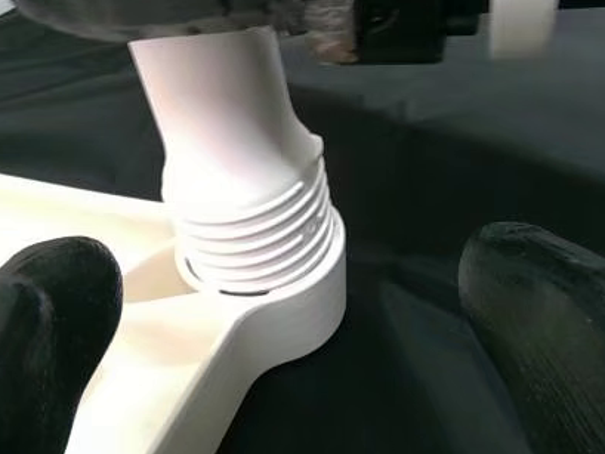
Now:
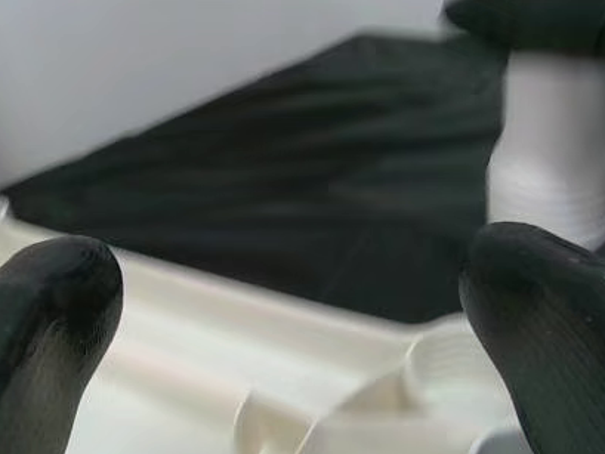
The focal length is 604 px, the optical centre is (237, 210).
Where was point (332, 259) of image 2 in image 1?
[125, 140]
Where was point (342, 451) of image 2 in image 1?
hidden
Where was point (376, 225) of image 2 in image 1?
hidden
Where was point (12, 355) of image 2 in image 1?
on the gripper
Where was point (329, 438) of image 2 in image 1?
hidden
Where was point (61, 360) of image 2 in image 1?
on the gripper
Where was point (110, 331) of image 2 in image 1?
on the gripper
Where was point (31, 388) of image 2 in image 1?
on the gripper
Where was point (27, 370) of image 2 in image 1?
on the gripper
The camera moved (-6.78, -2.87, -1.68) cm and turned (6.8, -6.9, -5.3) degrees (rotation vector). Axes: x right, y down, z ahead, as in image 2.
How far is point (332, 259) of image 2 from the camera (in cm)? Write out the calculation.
Match in image 1: (125, 140)
Lens distortion: small
Without the rotation = (125, 140) rotated by (-6.8, 6.9, 5.3) degrees = (203, 206)
Parallax in x = 203 - 332 = -129 px
Pixels from centre = 203 - 237 = -34 px
Depth = (focal length * move right - pixels from centre * move ahead) / parallax = (604 * (-6.78) - (-34) * (-1.68)) / (-129) = (-4095.12 - 57.12) / (-129) = -4152.24 / (-129) = 32.2 cm
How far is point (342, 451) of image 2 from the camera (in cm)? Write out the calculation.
Match in image 1: hidden, so can't triangulate
Depth ~ 20.0 cm
